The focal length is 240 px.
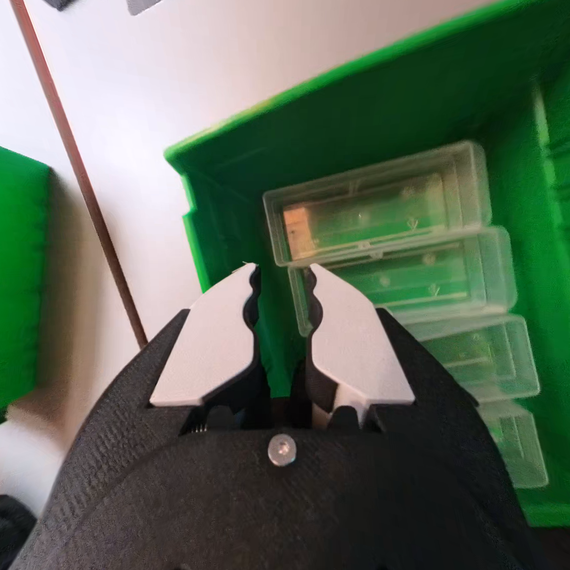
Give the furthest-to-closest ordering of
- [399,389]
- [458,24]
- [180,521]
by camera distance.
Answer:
[458,24] > [399,389] > [180,521]

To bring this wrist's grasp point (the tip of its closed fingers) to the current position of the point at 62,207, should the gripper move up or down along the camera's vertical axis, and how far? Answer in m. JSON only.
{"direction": "up", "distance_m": 0.073}

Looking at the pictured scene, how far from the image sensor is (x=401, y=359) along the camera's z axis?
0.240ft

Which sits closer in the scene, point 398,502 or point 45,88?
point 398,502

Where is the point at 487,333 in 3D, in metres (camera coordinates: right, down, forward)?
(0.166, 0.040, 0.195)

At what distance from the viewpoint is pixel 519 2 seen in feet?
0.303

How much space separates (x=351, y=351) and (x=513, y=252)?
177 mm

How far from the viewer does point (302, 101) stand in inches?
4.53

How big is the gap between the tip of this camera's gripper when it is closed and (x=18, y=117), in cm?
34.3

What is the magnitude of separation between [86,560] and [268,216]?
0.176 metres

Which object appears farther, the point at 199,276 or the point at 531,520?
the point at 531,520

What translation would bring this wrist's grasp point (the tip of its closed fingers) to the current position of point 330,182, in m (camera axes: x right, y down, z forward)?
(0.036, -0.069, 0.040)

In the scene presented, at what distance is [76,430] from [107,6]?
44.9 cm

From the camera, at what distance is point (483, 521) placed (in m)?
0.040

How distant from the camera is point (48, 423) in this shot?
296mm

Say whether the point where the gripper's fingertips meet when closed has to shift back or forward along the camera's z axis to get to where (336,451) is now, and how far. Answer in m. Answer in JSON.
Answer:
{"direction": "back", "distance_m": 0.095}

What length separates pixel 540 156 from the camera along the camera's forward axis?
139 mm

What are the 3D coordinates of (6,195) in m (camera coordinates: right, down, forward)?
(-0.257, -0.083, 0.221)

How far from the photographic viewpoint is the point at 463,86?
130 millimetres

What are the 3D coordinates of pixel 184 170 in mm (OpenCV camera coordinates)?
(-56, -64, 135)

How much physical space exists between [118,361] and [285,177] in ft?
0.865

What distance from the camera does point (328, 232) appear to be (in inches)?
8.29

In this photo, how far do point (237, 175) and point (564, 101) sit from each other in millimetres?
182

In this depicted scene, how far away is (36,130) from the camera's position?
250 mm

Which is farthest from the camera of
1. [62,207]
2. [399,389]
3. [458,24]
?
[62,207]

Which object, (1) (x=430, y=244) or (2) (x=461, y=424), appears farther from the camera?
(1) (x=430, y=244)

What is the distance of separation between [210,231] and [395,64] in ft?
0.398
